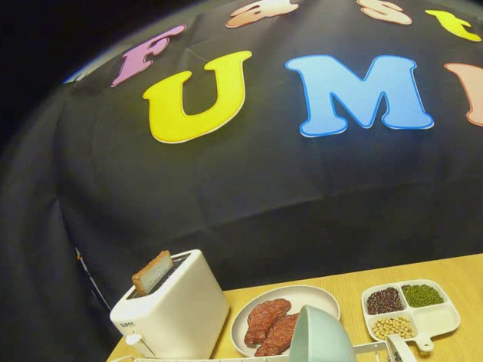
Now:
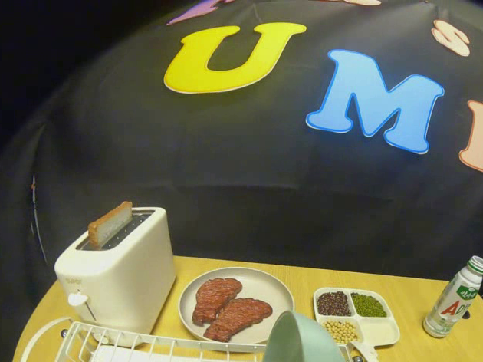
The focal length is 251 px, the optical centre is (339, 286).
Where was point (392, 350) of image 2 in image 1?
[455, 338]
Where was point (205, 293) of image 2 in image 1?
[256, 317]
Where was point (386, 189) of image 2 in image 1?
[410, 173]
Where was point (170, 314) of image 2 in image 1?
[226, 341]
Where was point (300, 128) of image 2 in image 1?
[299, 141]
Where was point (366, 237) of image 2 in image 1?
[410, 227]
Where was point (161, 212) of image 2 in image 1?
[197, 253]
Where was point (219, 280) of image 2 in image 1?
[268, 302]
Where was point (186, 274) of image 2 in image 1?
[238, 304]
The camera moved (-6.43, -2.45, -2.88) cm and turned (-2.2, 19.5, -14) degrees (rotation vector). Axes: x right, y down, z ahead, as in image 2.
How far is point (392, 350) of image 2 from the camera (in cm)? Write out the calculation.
In image 1: (455, 338)
Lens distortion: too large to triangulate
Estimated depth ≈ 44.0 cm
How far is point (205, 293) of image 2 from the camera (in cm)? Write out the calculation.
In image 1: (256, 317)
Lens distortion: too large to triangulate
Estimated depth ≈ 40.1 cm
